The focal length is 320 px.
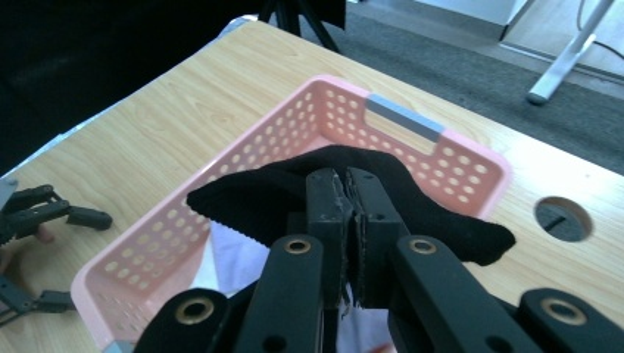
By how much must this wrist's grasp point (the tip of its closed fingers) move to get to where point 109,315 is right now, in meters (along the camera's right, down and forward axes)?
(-0.153, 0.093, 0.115)

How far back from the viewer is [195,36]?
1277mm

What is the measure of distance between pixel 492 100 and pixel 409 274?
140.7 centimetres

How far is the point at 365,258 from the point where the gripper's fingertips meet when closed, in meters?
0.04

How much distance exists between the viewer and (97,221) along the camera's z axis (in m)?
0.34

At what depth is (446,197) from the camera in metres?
0.32

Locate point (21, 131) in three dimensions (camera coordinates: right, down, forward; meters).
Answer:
(-0.929, -0.143, 1.017)

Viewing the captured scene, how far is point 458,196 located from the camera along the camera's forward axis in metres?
0.31

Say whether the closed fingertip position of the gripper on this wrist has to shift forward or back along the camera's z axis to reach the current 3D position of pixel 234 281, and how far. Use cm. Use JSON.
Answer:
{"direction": "forward", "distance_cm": 17.7}

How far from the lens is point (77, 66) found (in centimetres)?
103.2

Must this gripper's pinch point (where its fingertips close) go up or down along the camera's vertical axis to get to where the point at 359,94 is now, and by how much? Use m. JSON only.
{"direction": "up", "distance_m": 0.087}

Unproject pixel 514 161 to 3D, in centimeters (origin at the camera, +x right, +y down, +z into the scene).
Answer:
(22.4, -1.7, 35.1)

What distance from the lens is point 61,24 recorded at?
3.134 ft

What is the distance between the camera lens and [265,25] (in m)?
0.56

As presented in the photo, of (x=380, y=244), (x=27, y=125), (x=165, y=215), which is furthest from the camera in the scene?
(x=27, y=125)

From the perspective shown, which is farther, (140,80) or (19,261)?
(140,80)

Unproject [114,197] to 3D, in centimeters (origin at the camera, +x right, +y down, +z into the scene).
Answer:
(-23.4, 2.6, 37.7)

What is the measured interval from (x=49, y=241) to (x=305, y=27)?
1561 millimetres

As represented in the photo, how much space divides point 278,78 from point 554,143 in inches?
43.26

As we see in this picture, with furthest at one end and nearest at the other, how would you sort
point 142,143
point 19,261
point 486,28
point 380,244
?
point 486,28 → point 142,143 → point 19,261 → point 380,244

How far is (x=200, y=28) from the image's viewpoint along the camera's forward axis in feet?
4.19

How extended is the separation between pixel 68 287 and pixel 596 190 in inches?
21.40

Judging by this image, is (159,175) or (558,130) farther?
(558,130)

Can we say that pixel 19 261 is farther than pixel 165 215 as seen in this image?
Yes

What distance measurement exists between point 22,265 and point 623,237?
597 mm

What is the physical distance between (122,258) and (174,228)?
0.05m

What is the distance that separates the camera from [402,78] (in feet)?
4.51
